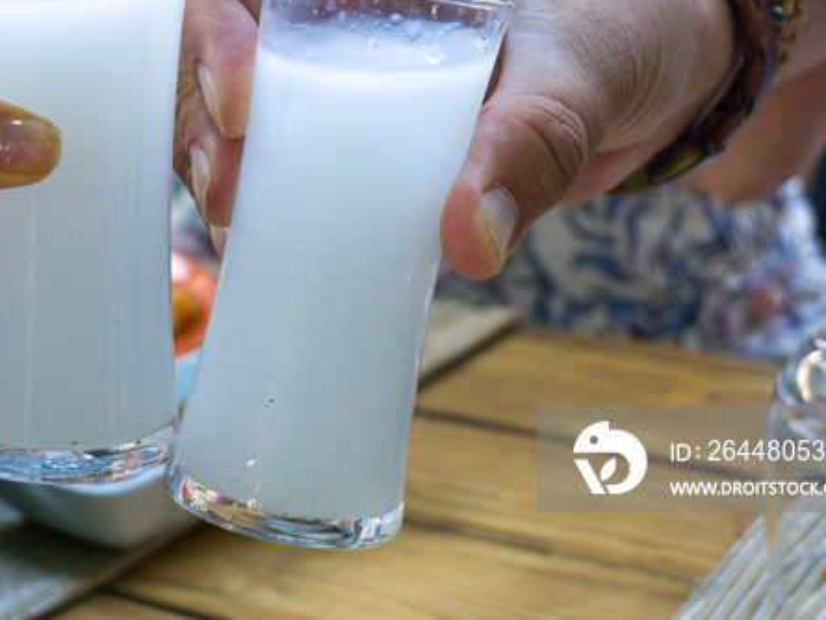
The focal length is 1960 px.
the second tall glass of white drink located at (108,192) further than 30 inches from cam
no

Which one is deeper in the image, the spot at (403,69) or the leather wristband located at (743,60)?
the leather wristband located at (743,60)

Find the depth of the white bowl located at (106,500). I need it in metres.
0.556 metres

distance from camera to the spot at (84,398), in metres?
0.472 metres

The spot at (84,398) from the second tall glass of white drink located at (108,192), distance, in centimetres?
5.0 centimetres

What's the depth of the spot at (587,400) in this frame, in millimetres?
677 millimetres

